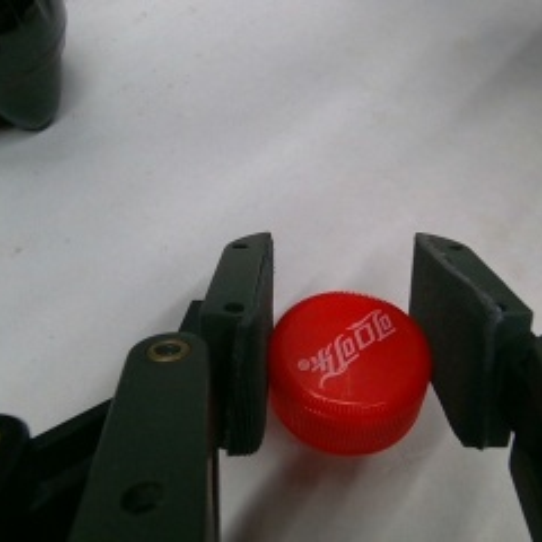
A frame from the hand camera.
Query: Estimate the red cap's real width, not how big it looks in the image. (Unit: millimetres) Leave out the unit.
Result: 27
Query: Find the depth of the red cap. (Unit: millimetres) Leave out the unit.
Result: 80
